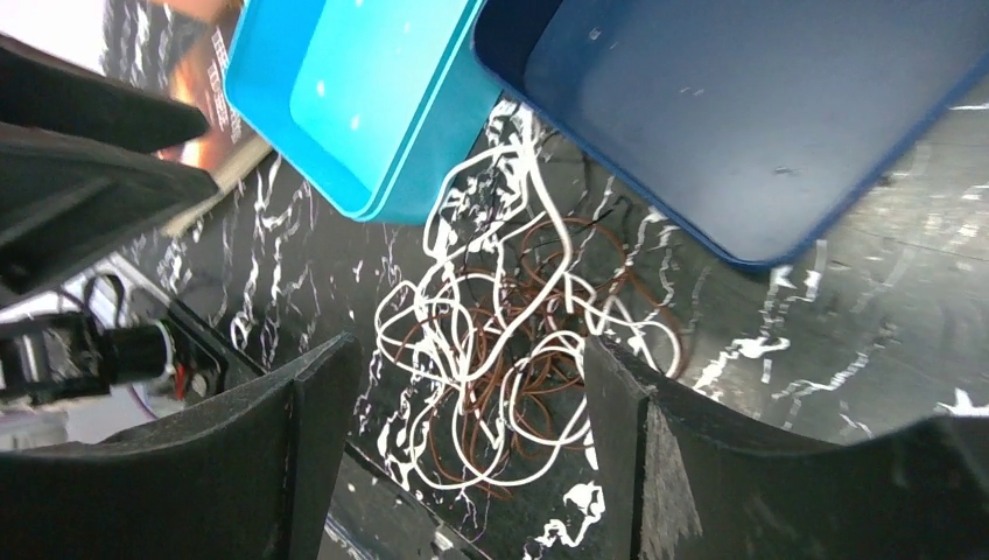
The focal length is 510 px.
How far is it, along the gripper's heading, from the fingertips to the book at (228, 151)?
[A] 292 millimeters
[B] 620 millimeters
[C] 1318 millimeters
A
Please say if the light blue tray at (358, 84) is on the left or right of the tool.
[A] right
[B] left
B
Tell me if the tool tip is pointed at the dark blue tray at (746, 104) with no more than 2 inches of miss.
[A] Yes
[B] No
B
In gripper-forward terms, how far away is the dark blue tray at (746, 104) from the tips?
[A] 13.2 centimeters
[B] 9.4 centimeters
A
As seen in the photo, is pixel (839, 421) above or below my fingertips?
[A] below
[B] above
A
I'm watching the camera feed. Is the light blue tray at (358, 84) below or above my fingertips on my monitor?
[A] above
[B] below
A
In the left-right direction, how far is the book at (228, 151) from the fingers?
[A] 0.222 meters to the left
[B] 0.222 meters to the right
A
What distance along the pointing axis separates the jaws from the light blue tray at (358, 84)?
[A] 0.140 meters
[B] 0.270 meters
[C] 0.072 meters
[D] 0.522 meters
B
